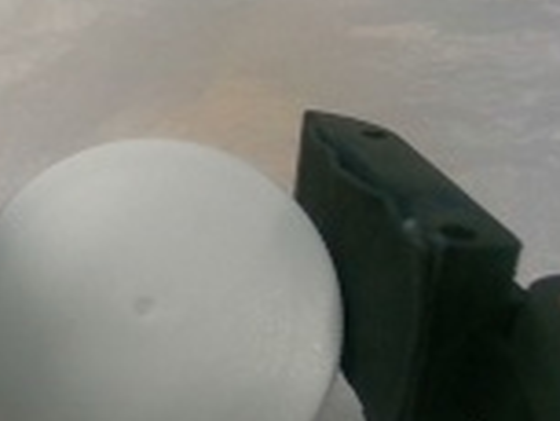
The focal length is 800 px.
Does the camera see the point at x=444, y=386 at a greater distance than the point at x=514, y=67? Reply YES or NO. NO
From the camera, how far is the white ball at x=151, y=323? About 9.3 centimeters
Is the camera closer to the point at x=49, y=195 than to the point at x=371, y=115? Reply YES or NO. YES
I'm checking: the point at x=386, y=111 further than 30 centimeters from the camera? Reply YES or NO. NO
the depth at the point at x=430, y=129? About 18.5 centimeters
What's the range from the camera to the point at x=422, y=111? About 18.8 centimeters
